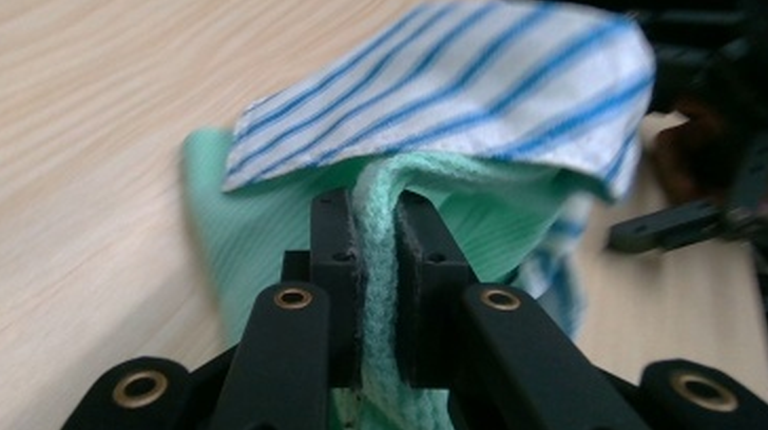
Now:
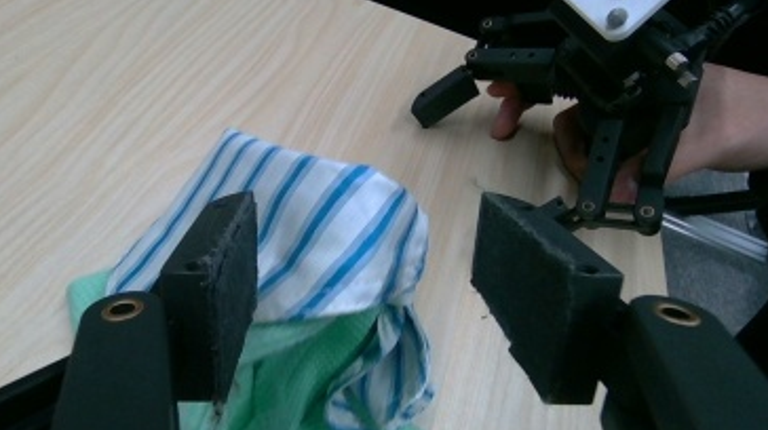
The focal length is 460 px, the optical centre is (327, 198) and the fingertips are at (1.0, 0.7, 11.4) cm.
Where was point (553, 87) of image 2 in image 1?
[691, 94]
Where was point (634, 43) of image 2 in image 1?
out of view
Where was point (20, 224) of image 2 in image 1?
[123, 89]
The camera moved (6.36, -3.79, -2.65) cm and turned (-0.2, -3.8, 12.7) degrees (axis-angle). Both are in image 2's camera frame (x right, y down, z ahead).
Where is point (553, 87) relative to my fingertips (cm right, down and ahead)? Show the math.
Match in image 1: (691, 94)
Lens distortion: small
With the camera's turn undone = (691, 94) rotated by (0.2, 3.8, -12.7) degrees = (709, 1)
Parallax in x = 709 − 553 = 156 px
Pixels from centre = 709 − 327 = 382 px
Depth = (focal length × move right − pixels from centre × move ahead) / parallax = (460 × 6.36 − 382 × (-2.65)) / 156 = (2925.6 − (-1012.3)) / 156 = 3937.9 / 156 = 25.2 cm
Right of the camera ≈ 12.6 cm
Down from the camera ≈ -6.2 cm
Offset = (right, down, depth) − fingertips = (12.6, -6.2, 25.2) − (1.0, 0.7, 11.4) = (11.6, -6.9, 13.8) cm
Between the fingers? no
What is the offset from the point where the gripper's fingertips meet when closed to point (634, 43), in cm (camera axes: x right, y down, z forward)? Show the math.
Match in image 1: out of view, so can't triangulate
Estimated depth ≈ 19.8 cm
Right of the camera ≈ 13.4 cm
Down from the camera ≈ -6.8 cm
Offset = (right, down, depth) − fingertips = (13.4, -6.8, 19.8) − (1.0, 0.7, 11.4) = (12.4, -7.5, 8.4) cm
Between the fingers? no
